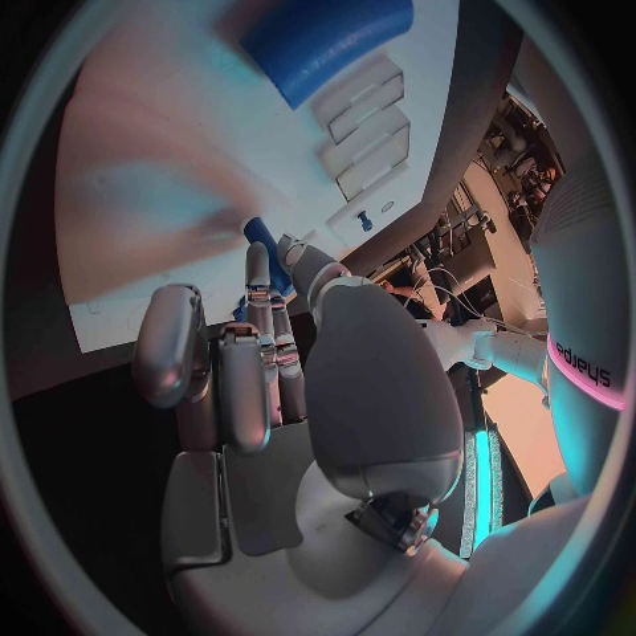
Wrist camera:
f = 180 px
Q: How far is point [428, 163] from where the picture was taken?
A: 17.6 cm.
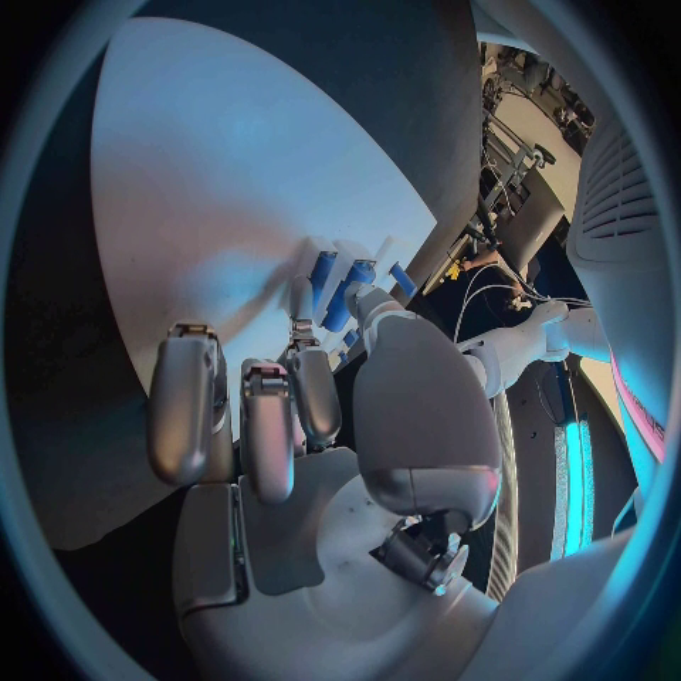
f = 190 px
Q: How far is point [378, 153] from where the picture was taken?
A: 10.2 cm.
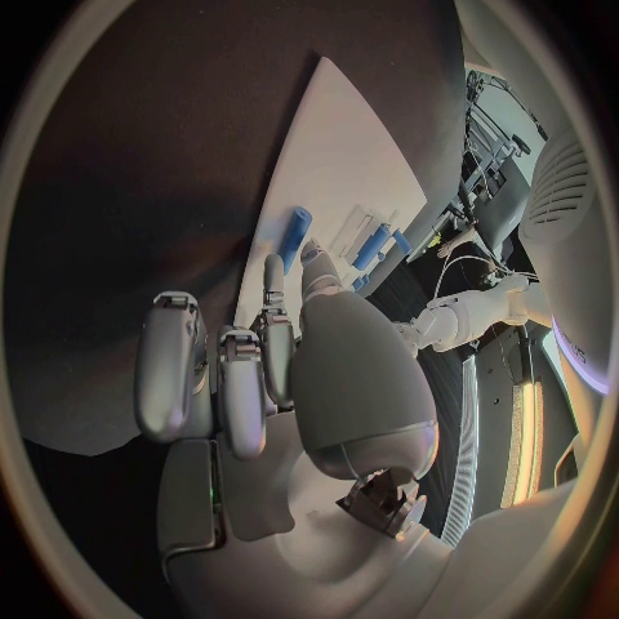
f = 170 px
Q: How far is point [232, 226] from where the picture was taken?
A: 10.1 cm.
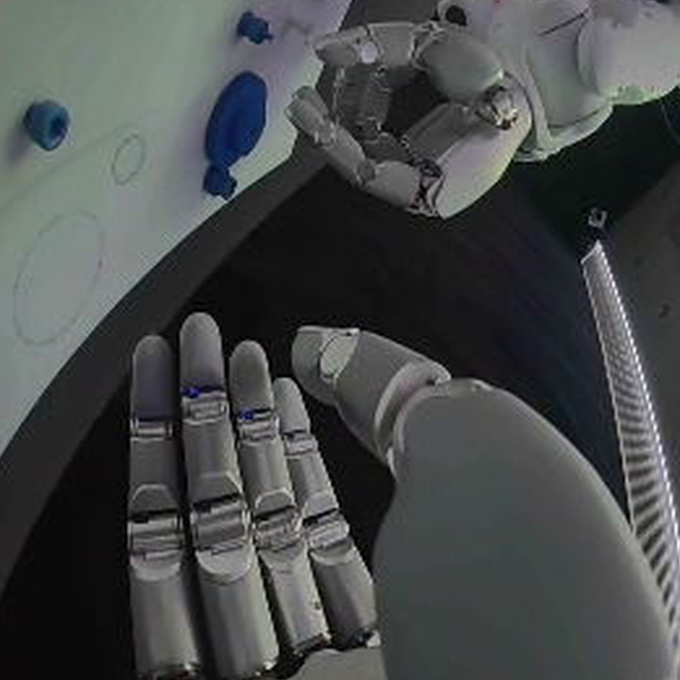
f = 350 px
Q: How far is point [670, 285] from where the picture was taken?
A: 169.0 cm.
